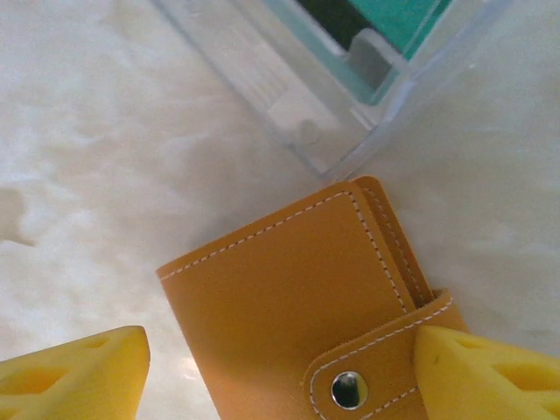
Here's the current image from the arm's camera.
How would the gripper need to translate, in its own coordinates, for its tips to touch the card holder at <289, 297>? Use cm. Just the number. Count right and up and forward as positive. [0.2, 1.2, 0.5]
